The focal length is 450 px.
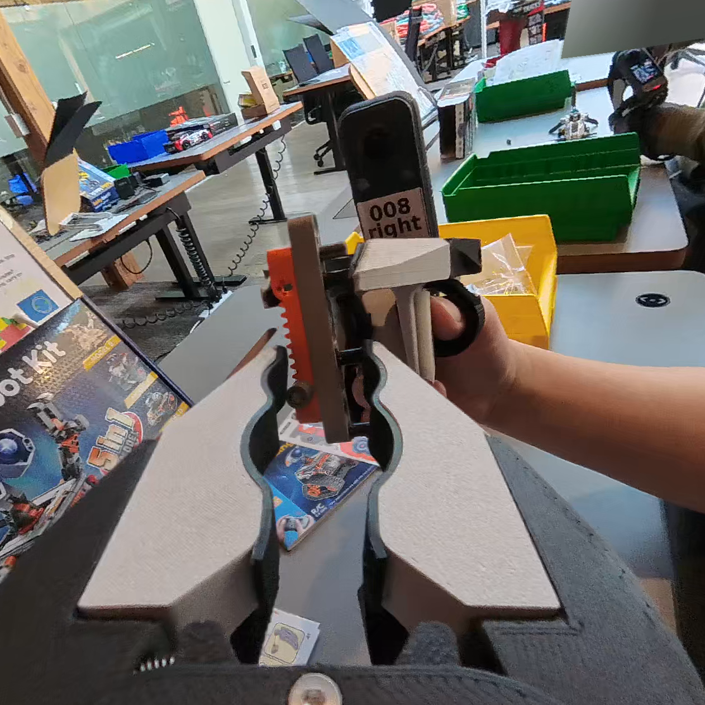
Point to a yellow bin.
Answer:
[518, 282]

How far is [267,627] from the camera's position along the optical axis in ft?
1.113

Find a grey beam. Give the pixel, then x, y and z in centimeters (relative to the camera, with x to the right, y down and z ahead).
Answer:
(318, 318), at (-1.1, -1.0, 13.6)

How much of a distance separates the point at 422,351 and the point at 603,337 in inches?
18.03

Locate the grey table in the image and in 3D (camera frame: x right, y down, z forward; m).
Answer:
[634,334], at (0.324, -0.017, 0.547)

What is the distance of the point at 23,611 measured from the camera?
0.190ft

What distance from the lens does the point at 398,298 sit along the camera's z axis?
0.169 meters

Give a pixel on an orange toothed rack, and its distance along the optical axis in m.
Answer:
[285,282], 0.138 m

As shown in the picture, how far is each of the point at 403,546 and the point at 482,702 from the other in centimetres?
2.4

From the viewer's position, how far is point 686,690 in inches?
2.10

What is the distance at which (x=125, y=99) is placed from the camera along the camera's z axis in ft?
15.668

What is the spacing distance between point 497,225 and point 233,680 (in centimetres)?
66.7

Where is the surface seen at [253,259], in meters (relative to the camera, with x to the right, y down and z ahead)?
(-0.688, -0.612, 3.076)

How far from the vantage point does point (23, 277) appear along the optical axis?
43.0 cm

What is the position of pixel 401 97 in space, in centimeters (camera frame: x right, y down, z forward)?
(2.4, -13.2, 25.1)

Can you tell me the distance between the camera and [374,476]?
449mm

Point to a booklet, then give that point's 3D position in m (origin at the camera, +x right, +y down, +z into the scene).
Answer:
(315, 480), at (-0.041, 0.135, 0.456)

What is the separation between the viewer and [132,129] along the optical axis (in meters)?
4.880

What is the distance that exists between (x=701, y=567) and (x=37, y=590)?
0.389 metres
